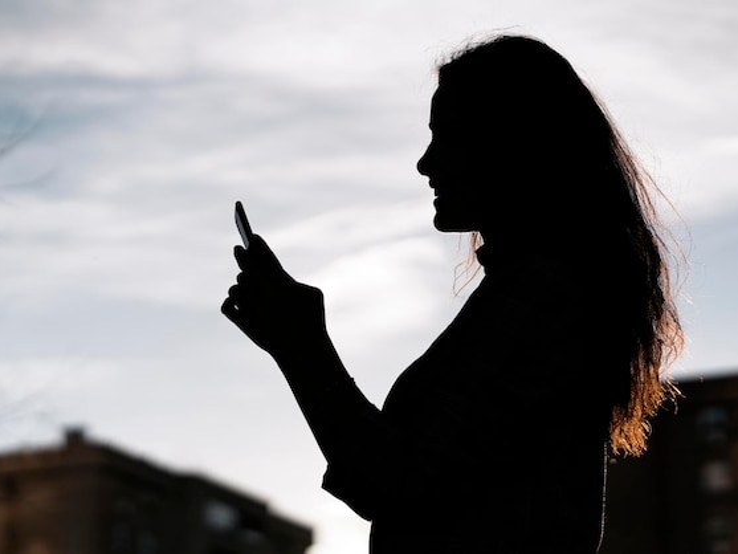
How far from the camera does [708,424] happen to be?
55363 mm

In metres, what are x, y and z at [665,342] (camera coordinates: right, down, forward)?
(0.45, 0.10, 2.11)

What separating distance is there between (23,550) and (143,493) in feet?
20.1

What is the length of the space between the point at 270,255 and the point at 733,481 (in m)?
55.4

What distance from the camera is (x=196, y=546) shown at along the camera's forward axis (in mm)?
63958

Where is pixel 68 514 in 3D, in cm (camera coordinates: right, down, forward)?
(-1260, 996, 5873)

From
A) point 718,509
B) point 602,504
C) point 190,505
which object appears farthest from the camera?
point 190,505

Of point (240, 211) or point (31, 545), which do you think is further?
point (31, 545)

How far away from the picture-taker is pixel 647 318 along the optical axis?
6.63ft

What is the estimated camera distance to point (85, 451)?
59.4 meters

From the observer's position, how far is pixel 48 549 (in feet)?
192

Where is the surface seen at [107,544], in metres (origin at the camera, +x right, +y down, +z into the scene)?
(-10.98, 11.23, 58.98)

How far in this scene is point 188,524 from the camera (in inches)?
2534

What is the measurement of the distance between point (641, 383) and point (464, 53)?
57 centimetres

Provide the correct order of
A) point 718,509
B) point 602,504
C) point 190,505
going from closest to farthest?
point 602,504 → point 718,509 → point 190,505

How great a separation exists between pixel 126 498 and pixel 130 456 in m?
1.86

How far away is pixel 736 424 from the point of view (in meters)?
55.3

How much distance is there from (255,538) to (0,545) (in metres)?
18.4

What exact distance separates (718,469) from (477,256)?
55.0 meters

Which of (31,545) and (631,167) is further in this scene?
(31,545)

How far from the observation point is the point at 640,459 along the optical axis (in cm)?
5258

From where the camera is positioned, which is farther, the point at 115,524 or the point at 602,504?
the point at 115,524

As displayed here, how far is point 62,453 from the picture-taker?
196 feet
